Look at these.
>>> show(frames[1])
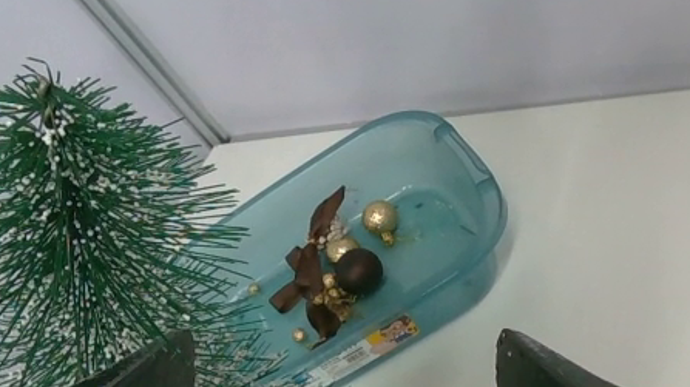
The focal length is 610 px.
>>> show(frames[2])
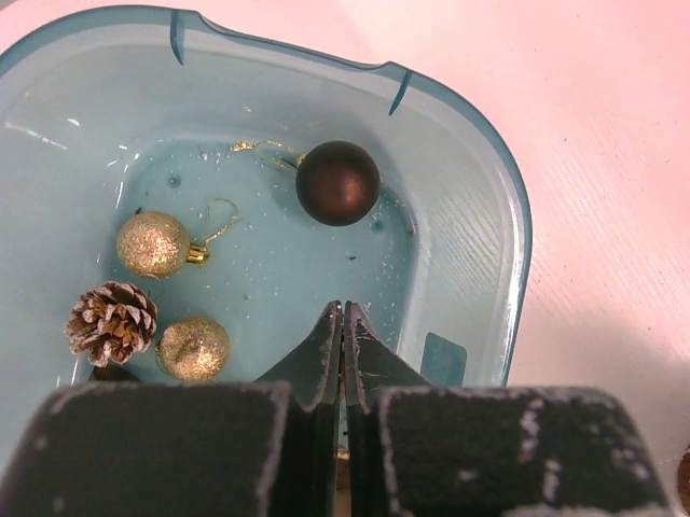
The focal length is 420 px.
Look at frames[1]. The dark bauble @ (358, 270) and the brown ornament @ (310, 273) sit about 0.061 metres from each other.
